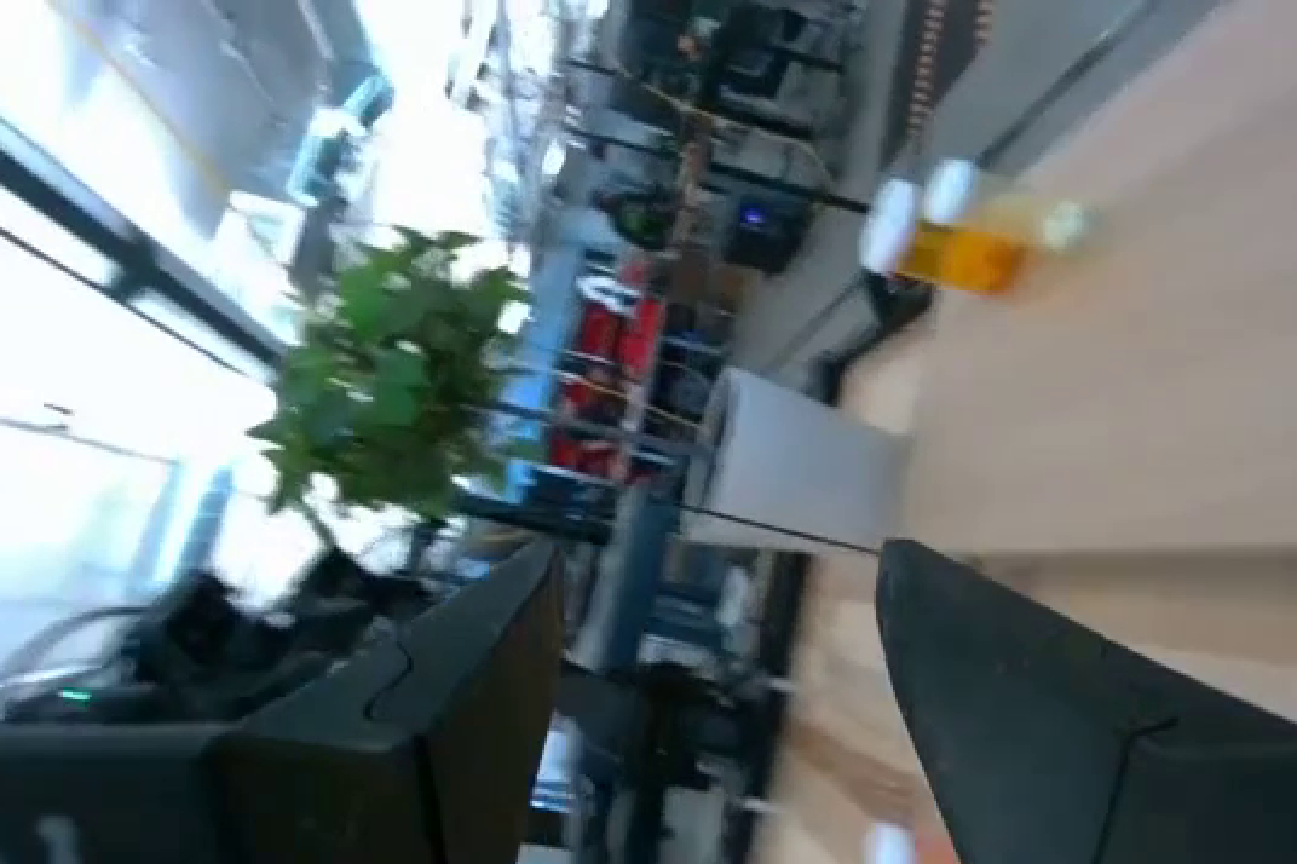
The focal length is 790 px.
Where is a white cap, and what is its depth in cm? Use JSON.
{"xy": [894, 209], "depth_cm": 39.0}
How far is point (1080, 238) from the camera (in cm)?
33.6
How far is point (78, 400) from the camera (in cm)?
269.8
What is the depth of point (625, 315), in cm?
426.1
